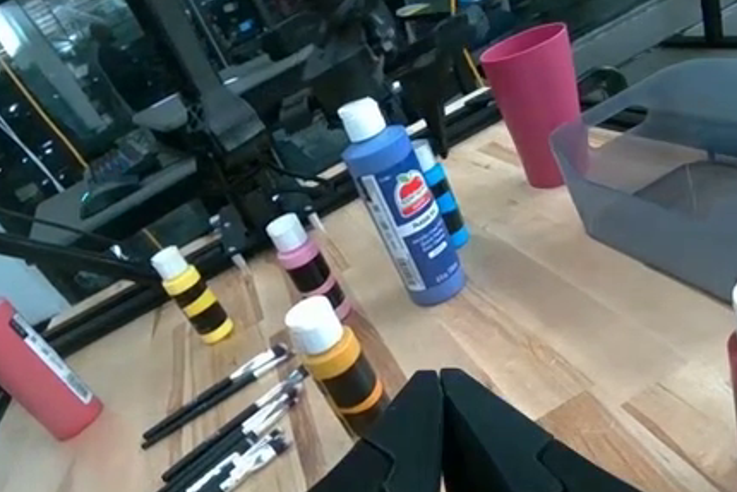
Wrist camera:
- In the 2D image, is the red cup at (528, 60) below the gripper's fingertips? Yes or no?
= No
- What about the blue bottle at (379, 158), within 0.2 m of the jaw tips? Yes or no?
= No
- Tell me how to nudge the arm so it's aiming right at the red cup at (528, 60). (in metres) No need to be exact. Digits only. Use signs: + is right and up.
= [0.10, 0.08]
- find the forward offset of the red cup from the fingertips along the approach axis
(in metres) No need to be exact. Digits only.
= 0.41
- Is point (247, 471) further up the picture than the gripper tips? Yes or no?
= No
